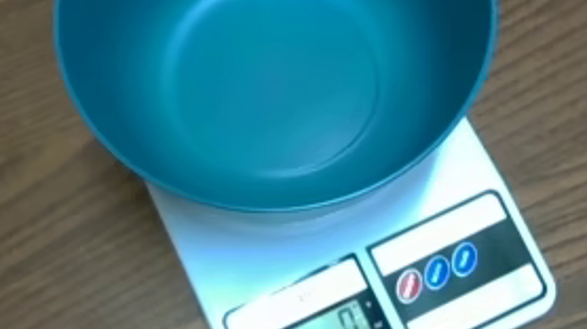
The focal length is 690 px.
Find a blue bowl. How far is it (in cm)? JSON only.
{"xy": [275, 15], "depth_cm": 32.5}
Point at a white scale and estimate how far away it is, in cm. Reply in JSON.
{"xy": [355, 292], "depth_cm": 31.3}
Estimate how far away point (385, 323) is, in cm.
31.2
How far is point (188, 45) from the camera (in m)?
0.319
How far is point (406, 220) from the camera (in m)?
0.318
